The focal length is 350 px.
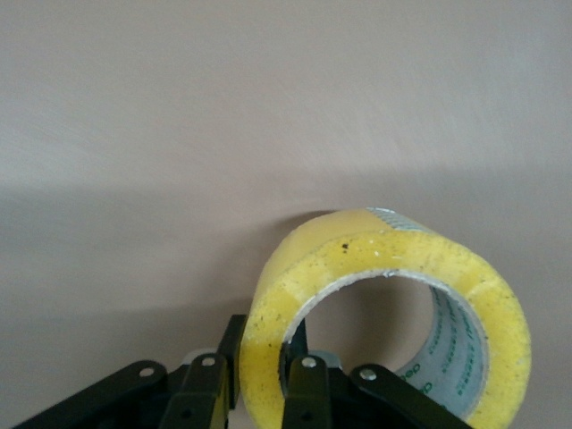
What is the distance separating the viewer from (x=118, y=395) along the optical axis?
0.327ft

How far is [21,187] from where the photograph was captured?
162 mm

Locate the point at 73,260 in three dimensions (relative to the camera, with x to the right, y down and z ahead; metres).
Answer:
(-0.106, 0.021, 0.169)

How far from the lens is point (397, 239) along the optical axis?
0.118 metres

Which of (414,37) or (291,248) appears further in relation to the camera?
(414,37)

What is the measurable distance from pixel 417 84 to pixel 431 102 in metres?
0.012

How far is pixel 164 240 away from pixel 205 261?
2.3 cm

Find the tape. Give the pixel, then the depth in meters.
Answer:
[385,317], 0.194 meters

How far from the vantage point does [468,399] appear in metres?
0.133

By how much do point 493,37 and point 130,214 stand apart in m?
0.216

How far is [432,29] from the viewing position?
184 mm

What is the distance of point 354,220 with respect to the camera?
142 mm

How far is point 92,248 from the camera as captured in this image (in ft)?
0.557

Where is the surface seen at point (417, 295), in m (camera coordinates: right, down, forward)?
(0.072, 0.043, 0.193)

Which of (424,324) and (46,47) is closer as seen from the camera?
(46,47)

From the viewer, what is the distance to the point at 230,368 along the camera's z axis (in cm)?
12.5

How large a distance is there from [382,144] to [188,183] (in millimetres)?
104
